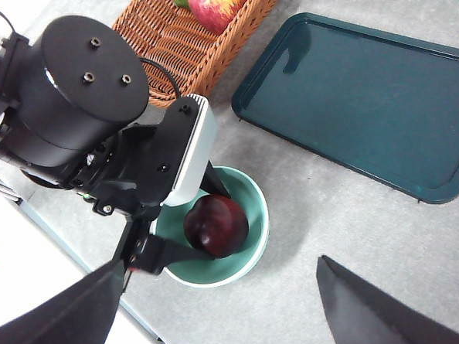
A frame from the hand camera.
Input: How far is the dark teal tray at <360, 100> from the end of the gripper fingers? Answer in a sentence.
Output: The distance separating the dark teal tray at <360, 100> from the fingertips is 320 mm.
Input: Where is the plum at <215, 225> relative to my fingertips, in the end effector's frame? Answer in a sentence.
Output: Using the gripper's own axes, the move from the fingertips to the plum at <215, 225> is 4 mm to the left, 72 mm down and 167 mm forward.
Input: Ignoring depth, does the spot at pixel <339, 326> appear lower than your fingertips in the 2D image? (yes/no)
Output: Yes.
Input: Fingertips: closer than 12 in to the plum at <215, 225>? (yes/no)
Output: yes
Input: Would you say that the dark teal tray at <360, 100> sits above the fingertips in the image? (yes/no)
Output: Yes.
